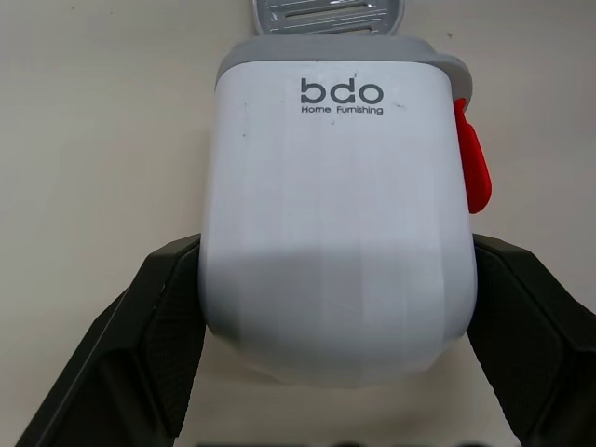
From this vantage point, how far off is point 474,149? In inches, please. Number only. 3.9
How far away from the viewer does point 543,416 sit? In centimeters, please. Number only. 6.4
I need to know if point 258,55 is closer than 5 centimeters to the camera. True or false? False
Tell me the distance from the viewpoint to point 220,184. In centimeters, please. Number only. 8.2
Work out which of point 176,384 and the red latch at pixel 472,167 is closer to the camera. point 176,384
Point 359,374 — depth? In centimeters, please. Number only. 7.3
